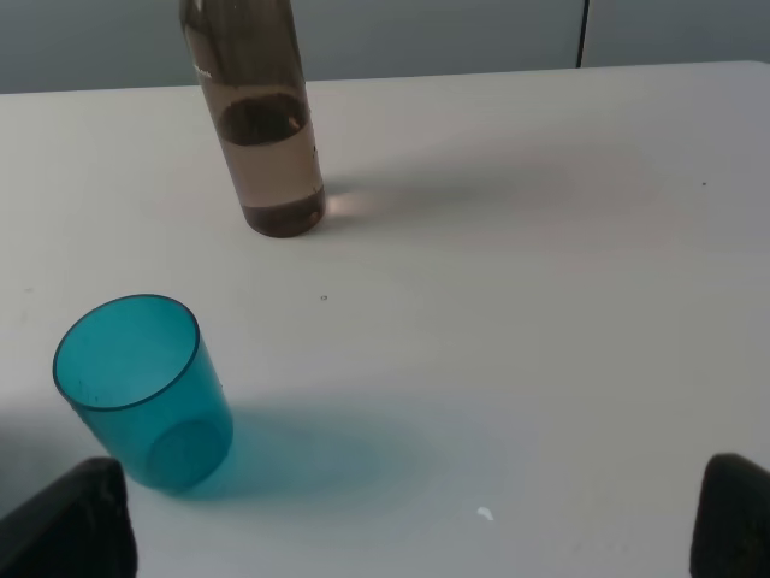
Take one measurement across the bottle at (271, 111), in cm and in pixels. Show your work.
True size ≈ 5.8 cm
Edges: (214, 122), (307, 105)
Apparent size = √((307 − 214)² + (122 − 105)²) = 95 px
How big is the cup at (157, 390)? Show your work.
True size ≈ 10.8 cm
Edges: (92, 310), (217, 465)
Apparent size = √((217 − 92)² + (465 − 310)²) = 199 px
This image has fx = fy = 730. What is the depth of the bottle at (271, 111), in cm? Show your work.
Distance from the camera = focal length × true size ÷ apparent size = 730 × 5.8 ÷ 95 = 44.6 cm
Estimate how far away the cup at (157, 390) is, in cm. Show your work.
Distance from the camera = focal length × true size ÷ apparent size = 730 × 10.8 ÷ 199 = 39.6 cm
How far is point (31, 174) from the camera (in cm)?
56.7
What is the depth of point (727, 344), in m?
0.445
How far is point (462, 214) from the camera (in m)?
0.524
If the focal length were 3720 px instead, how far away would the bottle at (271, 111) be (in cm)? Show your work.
Distance from the camera = focal length × true size ÷ apparent size = 3720 × 5.8 ÷ 95 = 227.1 cm
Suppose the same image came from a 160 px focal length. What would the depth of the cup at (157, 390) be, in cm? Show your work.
Distance from the camera = focal length × true size ÷ apparent size = 160 × 10.8 ÷ 199 = 8.7 cm
